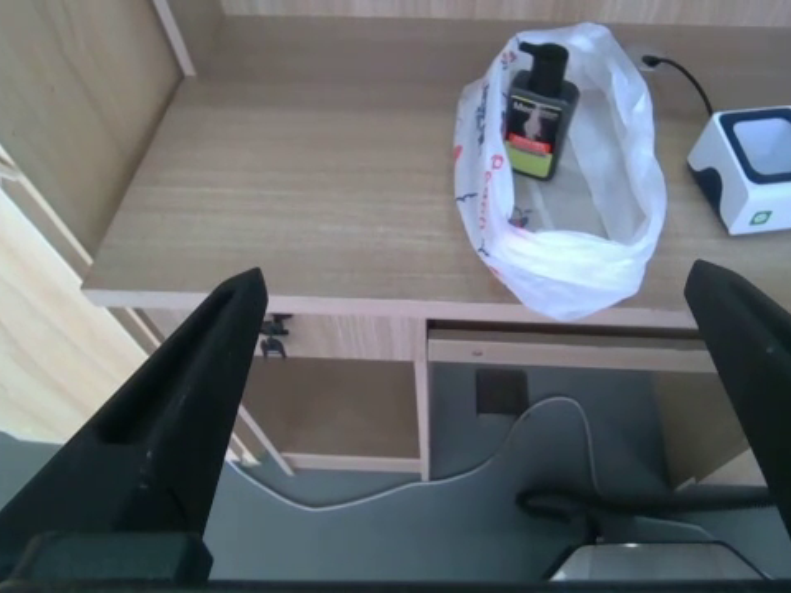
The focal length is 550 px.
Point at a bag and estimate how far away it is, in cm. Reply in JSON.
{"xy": [566, 247], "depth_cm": 40.4}
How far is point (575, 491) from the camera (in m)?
1.035
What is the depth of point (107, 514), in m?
0.069
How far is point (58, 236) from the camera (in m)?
0.503
